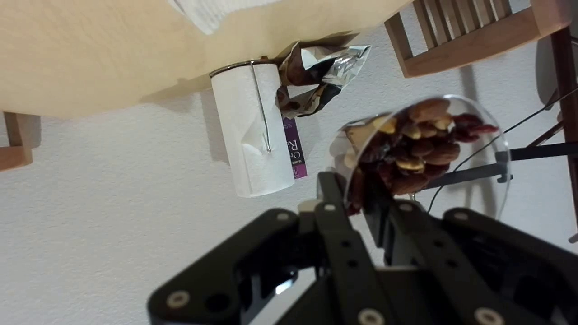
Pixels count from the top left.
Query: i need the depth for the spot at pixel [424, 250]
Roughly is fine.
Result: 9 centimetres
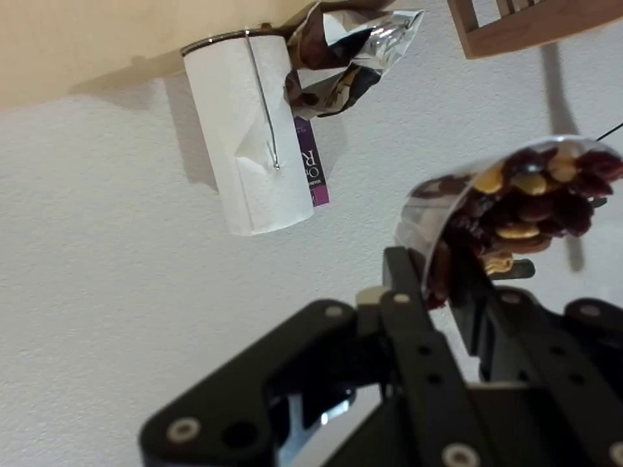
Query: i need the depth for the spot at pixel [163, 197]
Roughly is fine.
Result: 97 centimetres
